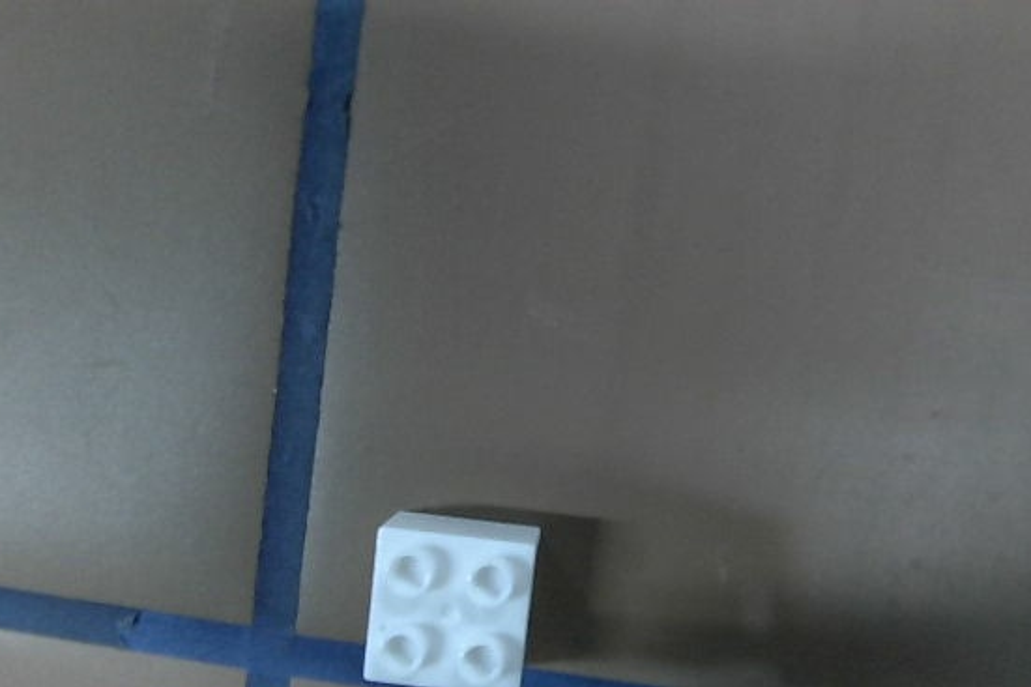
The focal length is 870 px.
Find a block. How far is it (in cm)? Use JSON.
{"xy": [450, 599], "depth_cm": 17.6}
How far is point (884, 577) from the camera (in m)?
0.192
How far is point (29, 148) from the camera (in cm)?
19.0
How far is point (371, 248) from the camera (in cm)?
18.9
